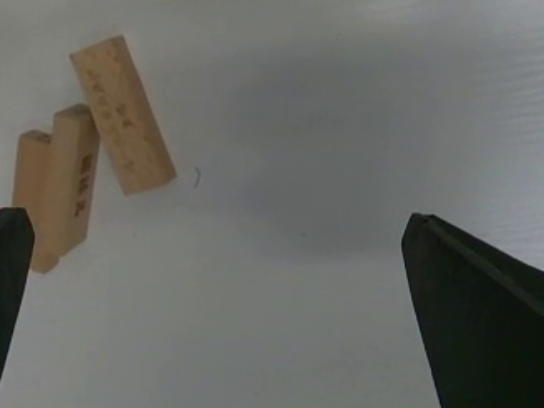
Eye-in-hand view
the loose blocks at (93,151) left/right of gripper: Left
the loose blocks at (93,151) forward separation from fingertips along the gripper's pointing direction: 130 millimetres
